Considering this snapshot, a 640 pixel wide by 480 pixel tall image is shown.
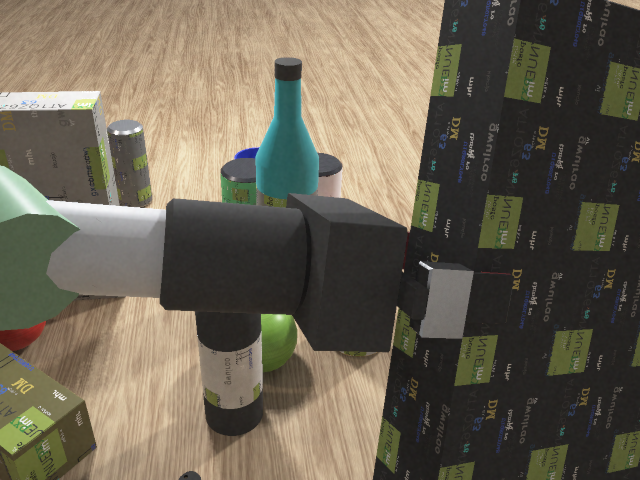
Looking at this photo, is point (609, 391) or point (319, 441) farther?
point (319, 441)

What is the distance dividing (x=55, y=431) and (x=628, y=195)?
48.9 cm

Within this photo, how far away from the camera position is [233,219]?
0.276 meters

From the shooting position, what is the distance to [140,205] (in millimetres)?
961

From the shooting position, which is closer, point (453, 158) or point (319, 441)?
point (453, 158)

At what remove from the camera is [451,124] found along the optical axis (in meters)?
0.293

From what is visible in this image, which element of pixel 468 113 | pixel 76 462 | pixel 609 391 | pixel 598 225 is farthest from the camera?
pixel 76 462

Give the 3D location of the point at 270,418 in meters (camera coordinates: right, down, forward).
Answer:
(-0.051, 0.185, 0.622)

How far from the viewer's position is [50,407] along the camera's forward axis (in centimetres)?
53.9

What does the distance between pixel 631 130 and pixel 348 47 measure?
5.192ft

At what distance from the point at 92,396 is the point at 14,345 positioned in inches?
4.39

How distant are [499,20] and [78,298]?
0.658m

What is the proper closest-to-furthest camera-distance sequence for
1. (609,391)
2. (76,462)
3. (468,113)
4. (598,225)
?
(468,113) → (598,225) → (609,391) → (76,462)

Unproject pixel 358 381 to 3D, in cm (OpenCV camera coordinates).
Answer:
(4.3, 15.8, 67.0)

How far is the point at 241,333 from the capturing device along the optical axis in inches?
20.94

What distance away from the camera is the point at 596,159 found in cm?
29.6

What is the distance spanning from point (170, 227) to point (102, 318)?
528 millimetres

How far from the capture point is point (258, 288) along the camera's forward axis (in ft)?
0.902

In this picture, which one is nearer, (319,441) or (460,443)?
(460,443)

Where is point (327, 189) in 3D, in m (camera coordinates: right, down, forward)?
(0.011, -0.073, 0.869)

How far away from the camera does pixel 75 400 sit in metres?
0.547

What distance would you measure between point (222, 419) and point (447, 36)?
0.433m

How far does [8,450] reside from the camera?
1.640ft
